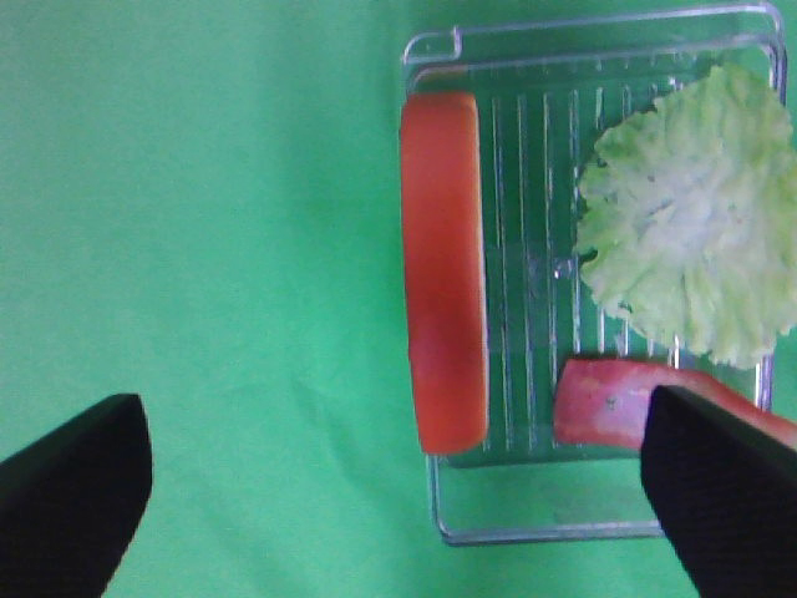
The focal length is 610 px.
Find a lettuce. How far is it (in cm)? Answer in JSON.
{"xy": [688, 231], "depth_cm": 27.2}
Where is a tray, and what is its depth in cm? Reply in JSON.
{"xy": [554, 81], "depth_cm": 26.5}
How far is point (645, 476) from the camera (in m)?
0.12
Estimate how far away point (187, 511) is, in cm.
30.5
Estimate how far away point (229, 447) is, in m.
0.30
